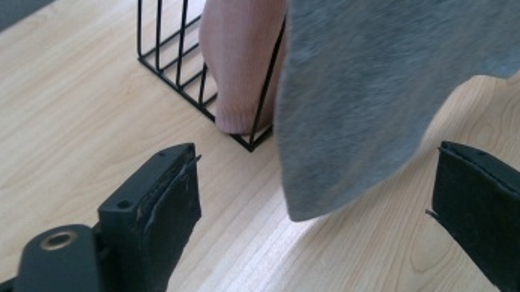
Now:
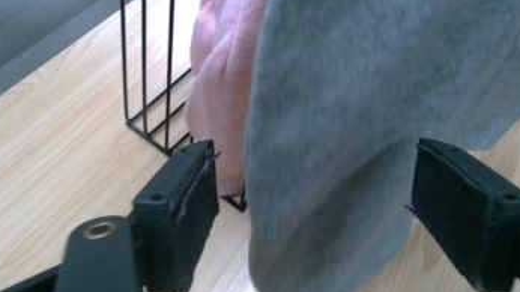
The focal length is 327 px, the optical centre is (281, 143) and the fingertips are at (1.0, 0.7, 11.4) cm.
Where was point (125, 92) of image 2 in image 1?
[139, 30]
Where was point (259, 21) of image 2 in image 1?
out of view
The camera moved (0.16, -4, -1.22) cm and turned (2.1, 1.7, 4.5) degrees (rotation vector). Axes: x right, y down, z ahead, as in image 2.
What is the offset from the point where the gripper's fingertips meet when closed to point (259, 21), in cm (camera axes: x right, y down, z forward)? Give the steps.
Match in image 1: out of view, so can't triangulate
Estimated depth ≈ 15.5 cm
Right of the camera = (x - centre x) × depth / focal length = (259 - 281) × 15.5 / 327 = -1.0 cm
Down from the camera = (y - centre y) × depth / focal length = (21 - 143) × 15.5 / 327 = -5.8 cm
From the fingertips = (right, down, depth) - fingertips = (-1.0, -5.8, 15.5) - (1.0, 0.7, 11.4) = (-2.0, -6.5, 4.1) cm
Between the fingers? no
